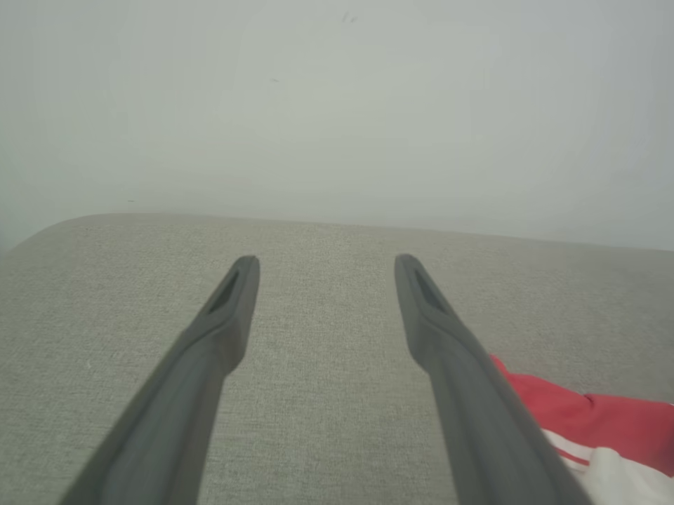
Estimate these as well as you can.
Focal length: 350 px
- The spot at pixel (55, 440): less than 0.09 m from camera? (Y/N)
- N
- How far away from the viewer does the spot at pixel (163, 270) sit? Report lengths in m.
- Approximately 0.36 m.
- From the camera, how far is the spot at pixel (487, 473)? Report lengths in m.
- It's about 0.06 m away.
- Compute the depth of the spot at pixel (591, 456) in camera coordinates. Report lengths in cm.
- About 21 cm from the camera.
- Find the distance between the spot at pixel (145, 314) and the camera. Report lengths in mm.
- Estimated at 302 mm.
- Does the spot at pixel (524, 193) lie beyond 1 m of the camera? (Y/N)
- N
